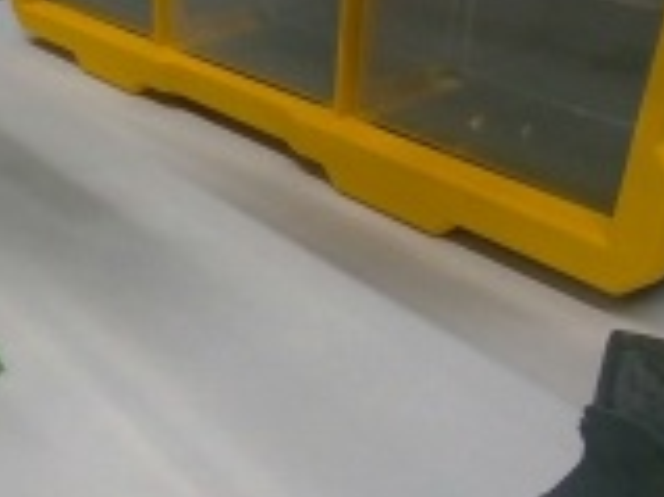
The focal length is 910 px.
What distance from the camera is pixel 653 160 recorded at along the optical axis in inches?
10.75

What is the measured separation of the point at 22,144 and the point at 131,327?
159mm

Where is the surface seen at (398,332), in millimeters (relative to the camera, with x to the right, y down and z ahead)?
(19, 26, 287)

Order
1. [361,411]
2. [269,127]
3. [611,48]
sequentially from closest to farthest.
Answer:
[361,411] < [611,48] < [269,127]

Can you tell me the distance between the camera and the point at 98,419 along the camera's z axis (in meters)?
0.243

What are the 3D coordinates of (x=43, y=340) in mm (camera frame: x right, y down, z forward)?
(-90, 28, 274)

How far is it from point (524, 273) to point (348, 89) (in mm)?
98

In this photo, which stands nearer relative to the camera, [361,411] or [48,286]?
[361,411]

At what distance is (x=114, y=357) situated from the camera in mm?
268

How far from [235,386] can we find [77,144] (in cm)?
18.8

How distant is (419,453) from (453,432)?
1.3 centimetres

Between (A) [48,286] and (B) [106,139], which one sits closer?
(A) [48,286]

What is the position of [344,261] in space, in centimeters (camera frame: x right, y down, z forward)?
(0.3, 0.5, 32.4)

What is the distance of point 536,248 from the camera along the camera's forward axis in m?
0.309

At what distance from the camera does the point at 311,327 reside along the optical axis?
28.8 cm

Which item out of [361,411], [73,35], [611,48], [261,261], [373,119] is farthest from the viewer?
[73,35]

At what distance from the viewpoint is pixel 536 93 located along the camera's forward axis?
30.9 centimetres

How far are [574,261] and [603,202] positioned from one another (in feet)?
0.065

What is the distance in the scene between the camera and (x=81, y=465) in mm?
227

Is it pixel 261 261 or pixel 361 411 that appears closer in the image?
pixel 361 411

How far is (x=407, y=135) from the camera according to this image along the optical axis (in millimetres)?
352

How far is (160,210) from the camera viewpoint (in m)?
0.350

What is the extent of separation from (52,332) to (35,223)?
0.245ft
